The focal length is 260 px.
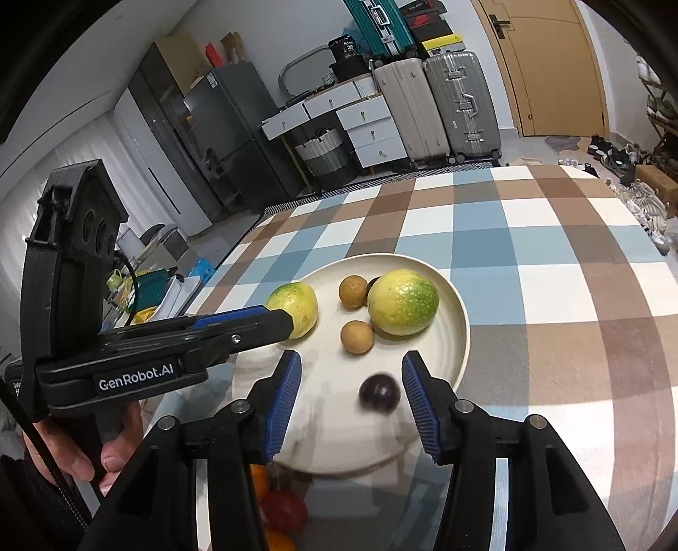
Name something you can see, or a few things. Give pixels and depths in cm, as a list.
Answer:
- plate (464,335): 15.4 cm

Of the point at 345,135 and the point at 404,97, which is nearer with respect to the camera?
the point at 404,97

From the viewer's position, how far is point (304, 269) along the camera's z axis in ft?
1.111

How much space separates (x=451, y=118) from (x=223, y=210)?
8.208 feet

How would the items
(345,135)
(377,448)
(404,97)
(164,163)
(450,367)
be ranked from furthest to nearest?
(164,163), (345,135), (404,97), (450,367), (377,448)

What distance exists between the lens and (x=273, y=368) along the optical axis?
228 millimetres

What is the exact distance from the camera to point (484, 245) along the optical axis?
0.239m

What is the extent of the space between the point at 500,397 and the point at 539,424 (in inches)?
3.38

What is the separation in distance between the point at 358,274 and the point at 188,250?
75.25 inches

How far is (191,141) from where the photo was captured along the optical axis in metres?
1.941

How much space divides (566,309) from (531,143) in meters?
2.023

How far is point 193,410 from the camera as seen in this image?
0.765 ft

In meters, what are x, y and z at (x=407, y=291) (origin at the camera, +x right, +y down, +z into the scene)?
(0.037, -0.002, 0.173)

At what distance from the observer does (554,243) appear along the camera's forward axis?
0.198 meters

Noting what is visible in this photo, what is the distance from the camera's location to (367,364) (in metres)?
0.196

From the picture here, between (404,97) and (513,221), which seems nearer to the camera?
(513,221)

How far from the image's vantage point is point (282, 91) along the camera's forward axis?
1755 mm

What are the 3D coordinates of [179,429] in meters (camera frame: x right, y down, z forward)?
(-0.057, 0.045, 0.064)
